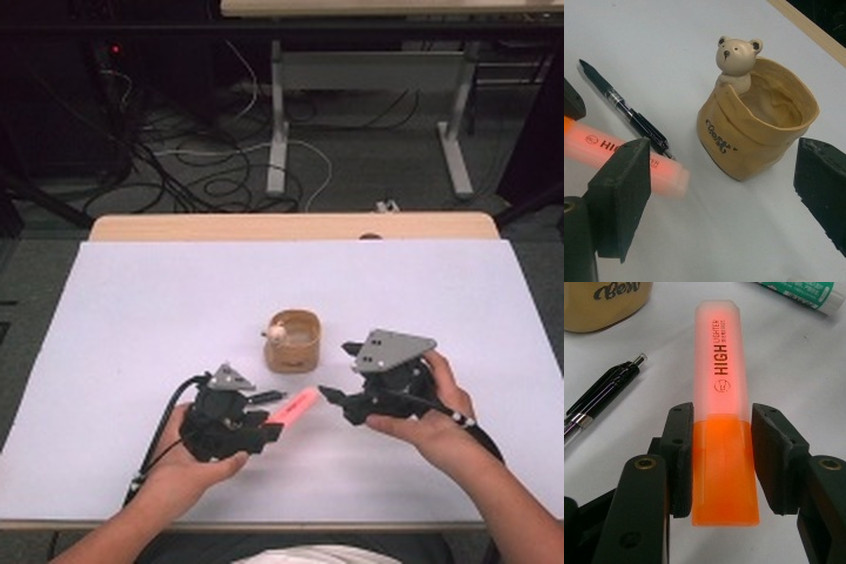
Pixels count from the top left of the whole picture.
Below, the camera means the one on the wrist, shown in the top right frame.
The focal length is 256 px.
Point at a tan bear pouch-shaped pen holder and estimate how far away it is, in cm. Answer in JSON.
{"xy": [757, 132], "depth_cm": 17.3}
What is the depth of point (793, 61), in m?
0.365
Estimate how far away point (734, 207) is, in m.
0.210
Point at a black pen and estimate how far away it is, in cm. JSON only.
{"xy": [629, 114], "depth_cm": 23.2}
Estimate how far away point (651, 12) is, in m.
0.360
